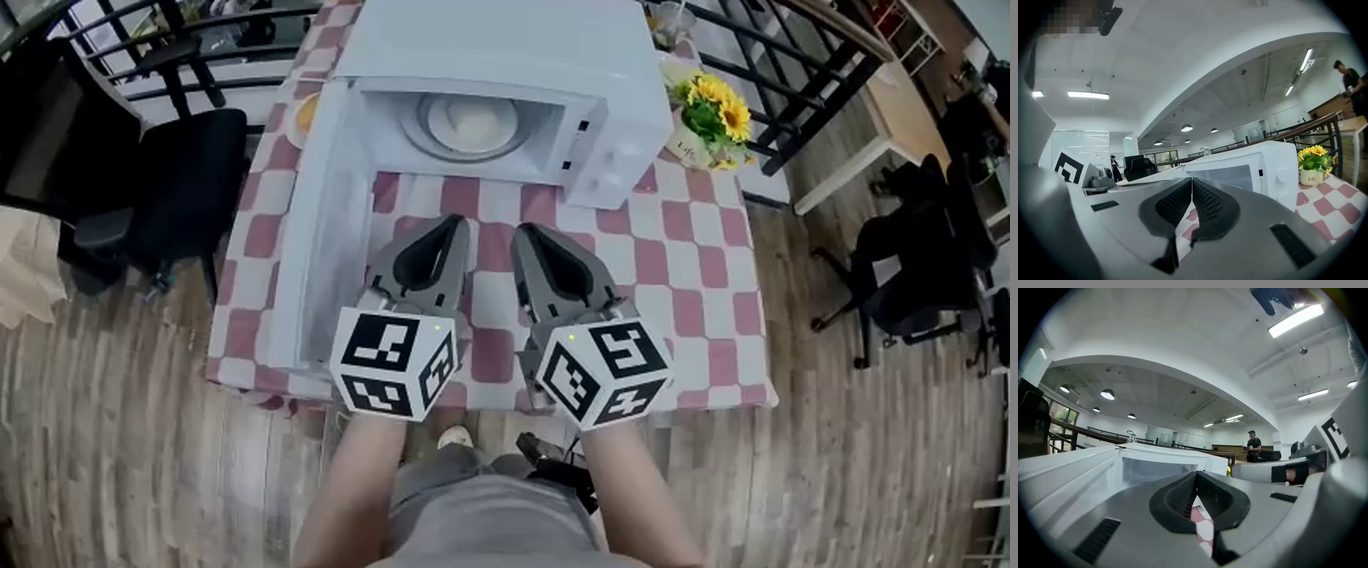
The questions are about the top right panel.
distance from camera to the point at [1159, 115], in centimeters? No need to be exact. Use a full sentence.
Along the camera's viewing axis, the point at [1159, 115] is 196 centimeters out.
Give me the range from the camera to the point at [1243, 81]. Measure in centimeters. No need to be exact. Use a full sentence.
The estimated depth of the point at [1243, 81] from the camera is 277 centimeters.
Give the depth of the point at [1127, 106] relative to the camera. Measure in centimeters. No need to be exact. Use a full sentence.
Looking through the camera, the point at [1127, 106] is about 277 centimeters away.
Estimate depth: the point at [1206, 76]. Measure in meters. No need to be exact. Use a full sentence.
Measured from the camera, the point at [1206, 76] is 1.12 meters away.
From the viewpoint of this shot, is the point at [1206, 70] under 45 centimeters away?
No.
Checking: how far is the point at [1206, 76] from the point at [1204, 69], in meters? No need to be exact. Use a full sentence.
The point at [1206, 76] and the point at [1204, 69] sit about 0.15 meters from each other.
